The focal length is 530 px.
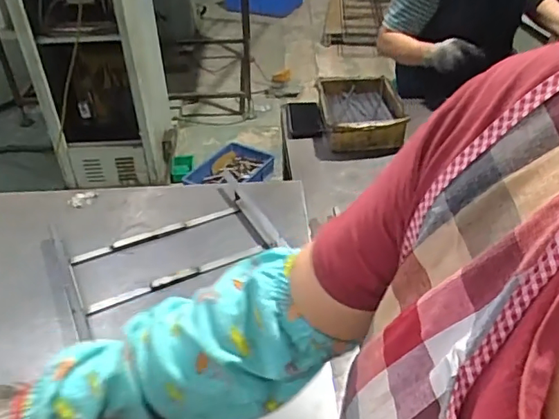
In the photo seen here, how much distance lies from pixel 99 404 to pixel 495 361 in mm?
308

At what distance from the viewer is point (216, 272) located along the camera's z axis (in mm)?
695

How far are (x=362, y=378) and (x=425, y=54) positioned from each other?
4.021 ft

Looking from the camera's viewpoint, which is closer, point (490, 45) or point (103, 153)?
point (490, 45)

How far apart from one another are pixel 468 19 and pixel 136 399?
54.22 inches

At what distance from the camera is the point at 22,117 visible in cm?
264.9

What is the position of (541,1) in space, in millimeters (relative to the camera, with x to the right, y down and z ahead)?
(782, -623, 1575)

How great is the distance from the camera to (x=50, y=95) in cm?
201.1

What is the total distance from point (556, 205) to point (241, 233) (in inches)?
22.07

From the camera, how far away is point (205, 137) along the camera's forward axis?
250.1cm

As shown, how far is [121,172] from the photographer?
2.093m

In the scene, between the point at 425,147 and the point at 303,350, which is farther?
the point at 303,350

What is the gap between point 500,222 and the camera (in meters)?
0.246

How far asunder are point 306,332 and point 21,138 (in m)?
2.530

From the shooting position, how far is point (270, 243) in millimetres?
734

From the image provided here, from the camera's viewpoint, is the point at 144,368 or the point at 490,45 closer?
the point at 144,368

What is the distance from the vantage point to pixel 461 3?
1413mm

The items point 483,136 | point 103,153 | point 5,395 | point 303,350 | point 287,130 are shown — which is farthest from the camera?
point 103,153

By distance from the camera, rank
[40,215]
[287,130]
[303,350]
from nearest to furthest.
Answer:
[303,350] → [40,215] → [287,130]

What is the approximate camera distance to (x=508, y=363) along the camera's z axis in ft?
0.705

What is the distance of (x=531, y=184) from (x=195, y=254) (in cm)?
52.4

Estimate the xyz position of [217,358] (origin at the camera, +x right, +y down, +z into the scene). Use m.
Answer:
(-0.046, 0.110, 0.389)

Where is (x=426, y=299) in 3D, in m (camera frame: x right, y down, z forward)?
(0.071, 0.044, 0.255)
